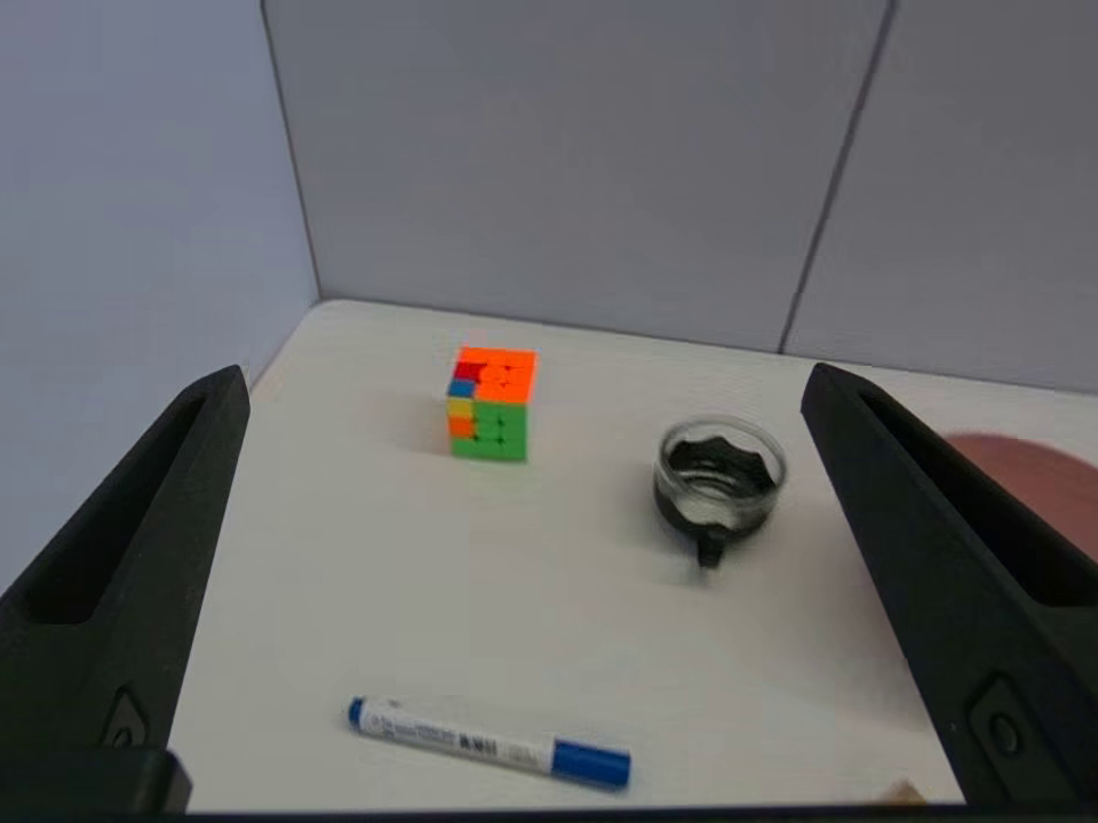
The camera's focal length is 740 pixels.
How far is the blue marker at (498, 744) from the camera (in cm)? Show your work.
Physical size ≈ 14.3 cm
Opposite edges: (349, 711), (628, 773)
Size in the image = √((628 − 349)² + (773 − 711)²) = 286 px
Distance = focal length × physical size / size in the image = 740 × 14.3 / 286 = 37.0 cm
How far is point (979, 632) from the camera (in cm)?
7.9
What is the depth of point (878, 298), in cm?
56.2
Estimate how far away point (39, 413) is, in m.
0.388
